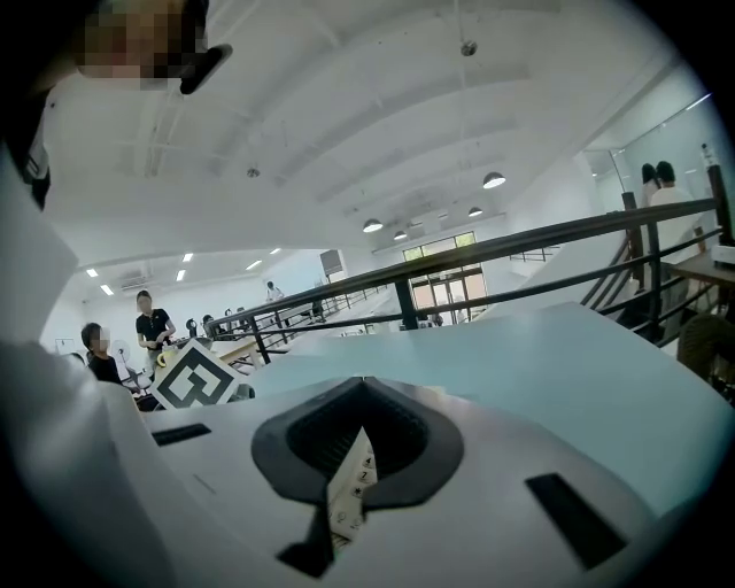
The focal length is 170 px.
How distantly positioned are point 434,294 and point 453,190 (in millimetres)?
4442

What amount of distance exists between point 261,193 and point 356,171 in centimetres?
239.5

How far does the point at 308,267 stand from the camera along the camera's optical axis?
19.832 feet

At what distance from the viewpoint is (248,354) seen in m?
1.184

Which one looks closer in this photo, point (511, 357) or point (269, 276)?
point (511, 357)

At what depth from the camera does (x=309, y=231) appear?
4899 mm

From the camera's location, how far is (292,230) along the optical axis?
173.98 inches

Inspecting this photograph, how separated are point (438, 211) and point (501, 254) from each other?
21.208 ft

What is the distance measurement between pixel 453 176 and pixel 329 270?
5129mm

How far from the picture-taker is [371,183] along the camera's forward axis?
173.81 inches

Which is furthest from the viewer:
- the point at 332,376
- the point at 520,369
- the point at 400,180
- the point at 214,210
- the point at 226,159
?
the point at 400,180

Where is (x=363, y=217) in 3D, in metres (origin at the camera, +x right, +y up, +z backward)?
(-0.134, 2.716, -6.127)

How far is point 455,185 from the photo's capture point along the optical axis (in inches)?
187.73

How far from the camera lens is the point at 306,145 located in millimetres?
2713

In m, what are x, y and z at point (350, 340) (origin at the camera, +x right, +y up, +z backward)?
(-0.076, -0.233, -0.791)

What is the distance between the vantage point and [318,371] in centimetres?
55.7

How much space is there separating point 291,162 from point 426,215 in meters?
5.018

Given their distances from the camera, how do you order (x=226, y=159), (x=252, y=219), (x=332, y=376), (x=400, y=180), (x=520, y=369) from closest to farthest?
(x=520, y=369) < (x=332, y=376) < (x=226, y=159) < (x=252, y=219) < (x=400, y=180)

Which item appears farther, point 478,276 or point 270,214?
point 478,276

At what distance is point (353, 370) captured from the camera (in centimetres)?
51.0

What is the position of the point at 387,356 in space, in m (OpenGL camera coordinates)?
(0.067, -0.216, -0.544)

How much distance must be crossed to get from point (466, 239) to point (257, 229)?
7102mm

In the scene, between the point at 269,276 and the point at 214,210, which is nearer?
the point at 214,210
